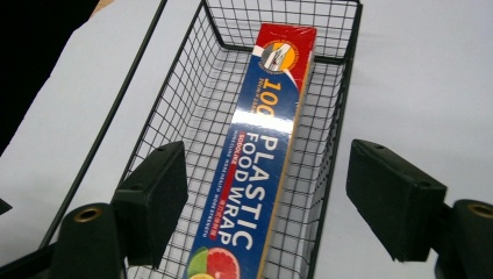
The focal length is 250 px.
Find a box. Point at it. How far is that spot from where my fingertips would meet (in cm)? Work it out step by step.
Where the fingertips would meet: pixel (265, 158), depth ≈ 11.2 cm
Box: pixel (228, 252), depth ≈ 17.3 cm
Ahead = object depth - fingertip depth = 17.3 - 11.2 = 6.1 cm
Right of the fingertips ≈ -2.1 cm
Down from the fingertips ≈ 6.9 cm
Total distance = sqrt(ahead^2 + right^2 + down^2) = sqrt(6.1^2 + (-2.1)^2 + 6.9^2) = 9.4 cm
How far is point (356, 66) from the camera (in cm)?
26.8
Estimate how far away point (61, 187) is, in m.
0.281
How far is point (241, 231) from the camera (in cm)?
17.6
